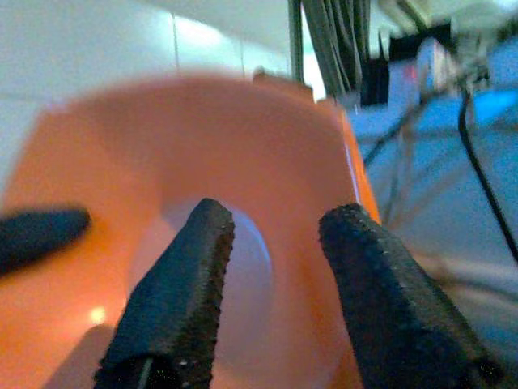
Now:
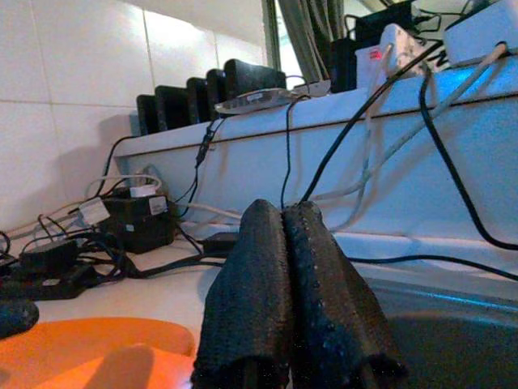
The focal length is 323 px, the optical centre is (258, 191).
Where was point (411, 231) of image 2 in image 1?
[442, 254]
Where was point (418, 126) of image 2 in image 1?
[454, 148]
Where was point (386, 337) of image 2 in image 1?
on the gripper
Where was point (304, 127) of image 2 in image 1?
hidden
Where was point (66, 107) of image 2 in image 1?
hidden
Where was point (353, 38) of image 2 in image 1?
[386, 57]
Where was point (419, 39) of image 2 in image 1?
[457, 58]
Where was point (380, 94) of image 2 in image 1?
[414, 112]
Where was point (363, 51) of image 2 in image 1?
[396, 70]
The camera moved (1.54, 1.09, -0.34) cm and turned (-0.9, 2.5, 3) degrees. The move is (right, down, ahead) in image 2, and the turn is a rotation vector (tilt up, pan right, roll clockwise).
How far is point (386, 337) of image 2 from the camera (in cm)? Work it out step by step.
Match in image 1: it moves with the camera, so can't triangulate
Depth ≈ 6.1 cm
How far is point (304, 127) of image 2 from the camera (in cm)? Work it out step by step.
Match in image 1: hidden, so can't triangulate
Depth ≈ 47.7 cm
